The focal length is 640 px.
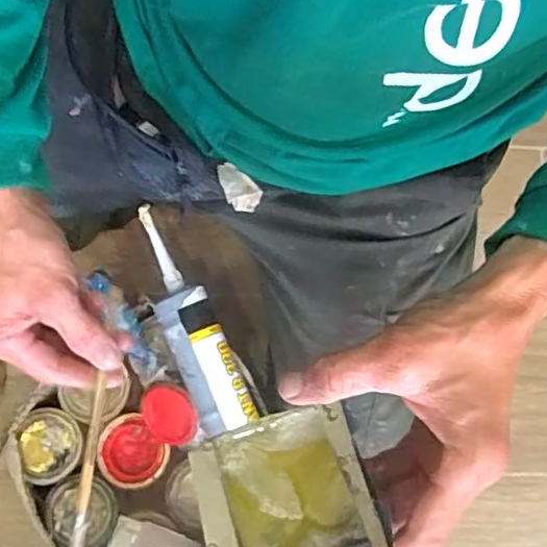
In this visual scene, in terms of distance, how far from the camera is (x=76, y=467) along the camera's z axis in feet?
2.17

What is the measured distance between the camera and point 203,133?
0.50 metres

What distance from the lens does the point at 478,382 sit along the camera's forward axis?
0.29 meters

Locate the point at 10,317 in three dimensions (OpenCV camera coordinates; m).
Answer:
(-0.153, 0.025, 0.371)

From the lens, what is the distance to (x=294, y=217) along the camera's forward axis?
1.798ft

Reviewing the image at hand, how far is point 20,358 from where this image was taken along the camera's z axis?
1.256ft

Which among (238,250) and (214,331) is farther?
(238,250)

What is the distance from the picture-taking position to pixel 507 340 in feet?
0.98

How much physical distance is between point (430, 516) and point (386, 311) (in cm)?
26.5

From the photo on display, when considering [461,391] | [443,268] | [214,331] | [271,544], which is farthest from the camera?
[214,331]

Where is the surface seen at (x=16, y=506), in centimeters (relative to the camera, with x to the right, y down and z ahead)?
(-27.9, 25.2, 69.8)

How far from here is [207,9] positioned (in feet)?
1.25

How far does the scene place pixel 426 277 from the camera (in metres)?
0.55

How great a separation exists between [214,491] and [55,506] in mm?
404

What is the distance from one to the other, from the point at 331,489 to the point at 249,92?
257 mm

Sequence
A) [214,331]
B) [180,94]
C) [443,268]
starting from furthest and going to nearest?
[214,331]
[443,268]
[180,94]

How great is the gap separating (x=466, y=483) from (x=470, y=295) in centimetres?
8.5

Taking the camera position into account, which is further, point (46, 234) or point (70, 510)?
point (70, 510)

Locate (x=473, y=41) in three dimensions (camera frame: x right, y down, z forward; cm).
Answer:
(11.2, -13.0, 35.5)

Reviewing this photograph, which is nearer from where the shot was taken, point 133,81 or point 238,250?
point 133,81

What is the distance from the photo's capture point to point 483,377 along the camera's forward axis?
0.29 metres

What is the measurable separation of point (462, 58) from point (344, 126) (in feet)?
0.31

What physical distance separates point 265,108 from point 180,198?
0.414 ft
